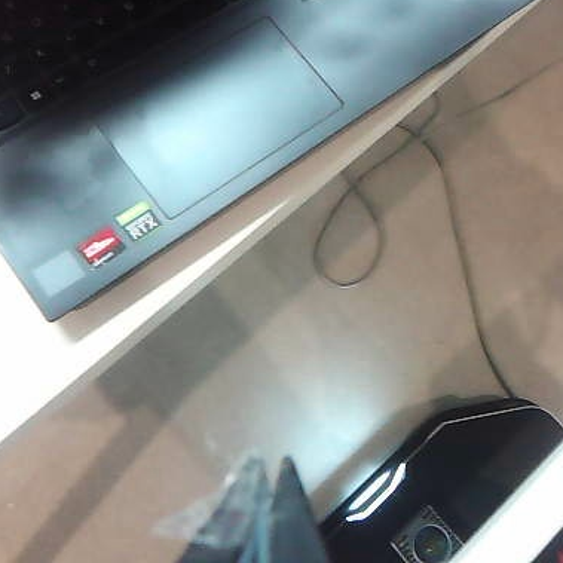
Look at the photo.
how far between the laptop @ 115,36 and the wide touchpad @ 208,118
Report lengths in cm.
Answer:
7.5 centimeters
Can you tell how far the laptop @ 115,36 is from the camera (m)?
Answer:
0.392 meters
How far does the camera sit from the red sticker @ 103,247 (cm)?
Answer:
34.6 centimeters
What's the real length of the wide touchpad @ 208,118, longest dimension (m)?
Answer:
0.118 meters
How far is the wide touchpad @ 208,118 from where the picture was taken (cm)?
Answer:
38.1 centimeters
